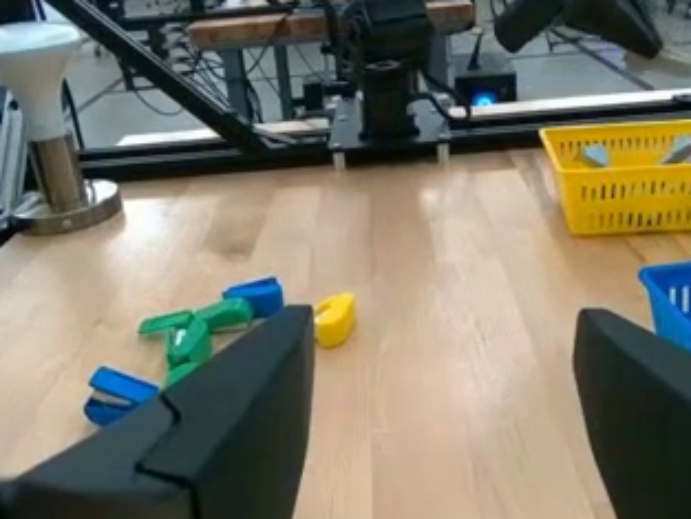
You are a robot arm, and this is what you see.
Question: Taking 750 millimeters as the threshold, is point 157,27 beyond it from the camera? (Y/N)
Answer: Y

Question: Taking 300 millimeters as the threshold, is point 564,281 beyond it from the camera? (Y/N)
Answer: Y

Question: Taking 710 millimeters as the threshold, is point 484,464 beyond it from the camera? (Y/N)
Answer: N

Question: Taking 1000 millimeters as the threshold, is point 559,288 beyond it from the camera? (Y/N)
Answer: N

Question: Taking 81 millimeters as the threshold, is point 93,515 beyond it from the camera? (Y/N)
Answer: N

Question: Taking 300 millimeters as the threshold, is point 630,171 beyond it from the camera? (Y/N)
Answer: Y

